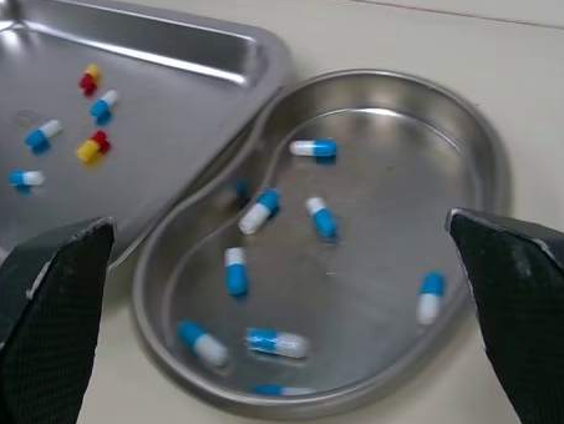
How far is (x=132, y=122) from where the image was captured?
278mm

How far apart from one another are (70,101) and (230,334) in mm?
204

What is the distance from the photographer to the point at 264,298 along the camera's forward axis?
0.627 ft

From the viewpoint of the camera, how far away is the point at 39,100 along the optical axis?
0.31 m

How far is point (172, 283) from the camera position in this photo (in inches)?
7.72

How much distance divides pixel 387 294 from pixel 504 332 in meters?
0.10

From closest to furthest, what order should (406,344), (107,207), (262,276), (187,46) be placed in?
(406,344)
(262,276)
(107,207)
(187,46)

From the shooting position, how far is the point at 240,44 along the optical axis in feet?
0.93

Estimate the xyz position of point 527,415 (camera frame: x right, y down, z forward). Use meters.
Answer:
(0.039, 0.033, 0.082)

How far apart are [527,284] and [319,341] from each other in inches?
4.16

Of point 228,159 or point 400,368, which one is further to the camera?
point 228,159

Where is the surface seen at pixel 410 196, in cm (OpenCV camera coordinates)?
(5.5, -0.7, 21.7)

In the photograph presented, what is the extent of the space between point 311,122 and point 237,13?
0.14 metres

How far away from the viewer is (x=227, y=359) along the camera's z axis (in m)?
0.17

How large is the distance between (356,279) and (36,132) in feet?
0.68

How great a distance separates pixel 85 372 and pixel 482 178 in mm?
176

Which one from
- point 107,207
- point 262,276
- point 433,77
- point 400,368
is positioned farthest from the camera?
point 433,77

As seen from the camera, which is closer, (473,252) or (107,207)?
(473,252)

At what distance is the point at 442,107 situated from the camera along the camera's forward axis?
230 mm

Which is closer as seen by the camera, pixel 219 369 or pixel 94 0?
pixel 219 369

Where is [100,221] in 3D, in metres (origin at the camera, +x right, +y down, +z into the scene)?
(-0.035, 0.002, 0.090)

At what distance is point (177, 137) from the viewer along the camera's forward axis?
0.866 ft

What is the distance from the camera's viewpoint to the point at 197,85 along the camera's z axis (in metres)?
0.29
